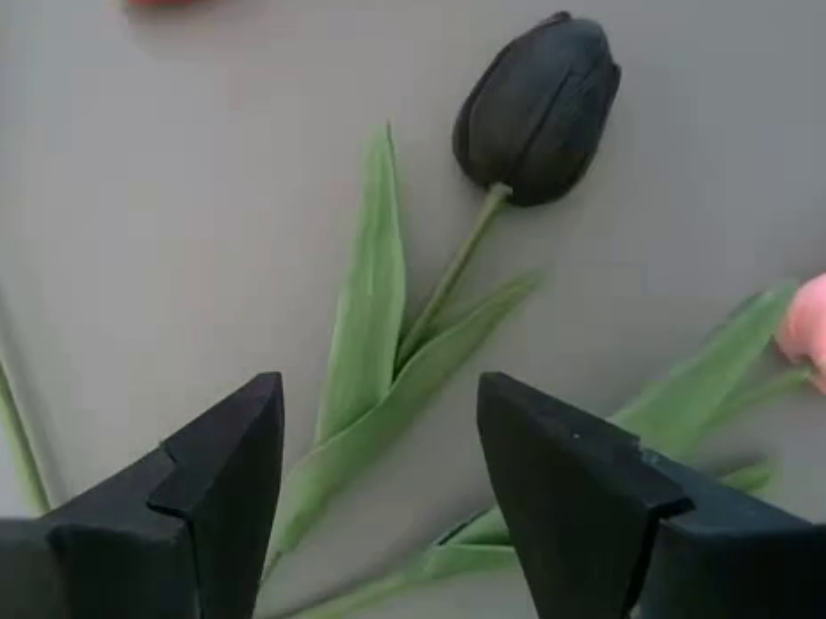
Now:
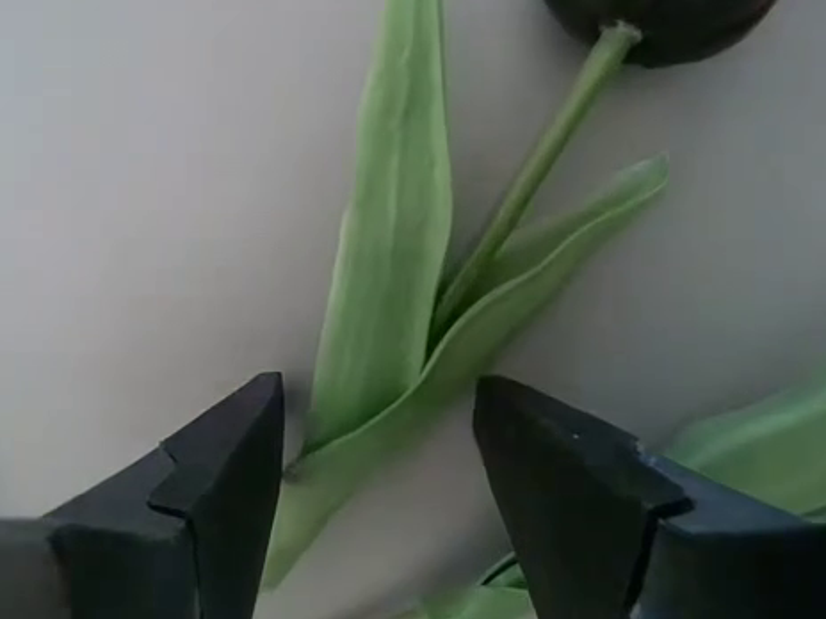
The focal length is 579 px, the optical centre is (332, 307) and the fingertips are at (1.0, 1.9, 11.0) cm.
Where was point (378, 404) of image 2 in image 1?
[361, 409]
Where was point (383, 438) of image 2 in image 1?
[367, 437]
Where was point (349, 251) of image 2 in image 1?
[344, 311]
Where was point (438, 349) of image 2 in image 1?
[400, 374]
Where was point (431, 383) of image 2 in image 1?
[397, 399]
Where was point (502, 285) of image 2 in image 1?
[440, 335]
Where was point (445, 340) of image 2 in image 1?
[405, 369]
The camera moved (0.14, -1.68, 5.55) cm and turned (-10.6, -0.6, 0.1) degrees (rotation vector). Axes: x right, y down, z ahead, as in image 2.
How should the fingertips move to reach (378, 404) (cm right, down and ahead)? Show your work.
Match in image 1: (361, 409)
Lens distortion: small
Without the rotation = (361, 409) rotated by (10.6, 0.6, -0.1) degrees = (367, 301)
Parallax in y = 301 - 404 = -103 px
Pixels from centre = 301 - 307 = -6 px
Depth = (focal length · move down - pixels from centre · move ahead) / parallax = (579 · (-1.68) - (-6) · 5.55) / (-103) = (-972.72 - (-33.3)) / (-103) = -939.42 / (-103) = 9.1 cm
Right of the camera = (x - centre x) · depth / focal length = (378 - 332) · 9.1 / 579 = 0.7 cm
Down from the camera = (y - centre y) · depth / focal length = (404 - 307) · 9.1 / 579 = 1.5 cm
Offset = (right, down, depth) - fingertips = (0.7, 1.5, 9.1) - (1.0, 1.9, 11.0) = (-0.3, -0.4, -1.9) cm
Between the fingers? yes
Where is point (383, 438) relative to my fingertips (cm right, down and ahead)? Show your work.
Match in image 1: (367, 437)
Lens distortion: small
Without the rotation = (367, 437) rotated by (10.6, 0.6, -0.1) degrees = (372, 328)
Parallax in y = 328 - 438 = -110 px
Pixels from centre = 328 - 307 = 21 px
Depth = (focal length · move down - pixels from centre · move ahead) / parallax = (579 · (-1.68) - 21 · 5.55) / (-110) = (-972.72 - 116.55) / (-110) = -1089.27 / (-110) = 9.9 cm
Right of the camera = (x - centre x) · depth / focal length = (383 - 332) · 9.9 / 579 = 0.9 cm
Down from the camera = (y - centre y) · depth / focal length = (438 - 307) · 9.9 / 579 = 2.2 cm
Offset = (right, down, depth) - fingertips = (0.9, 2.2, 9.9) - (1.0, 1.9, 11.0) = (-0.1, 0.3, -1.1) cm
Between the fingers? yes
